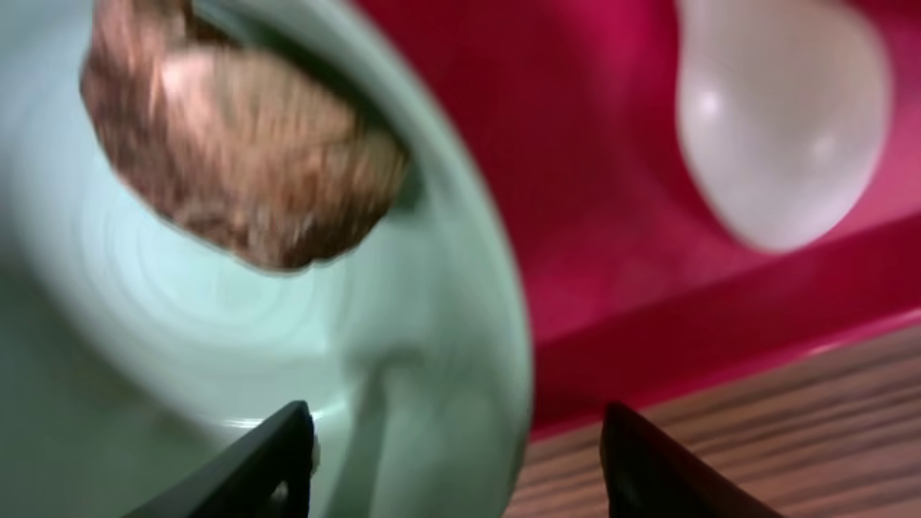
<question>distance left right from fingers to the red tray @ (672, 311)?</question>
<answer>1.9 in to the right</answer>
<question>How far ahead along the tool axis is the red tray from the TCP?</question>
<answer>0.7 in</answer>
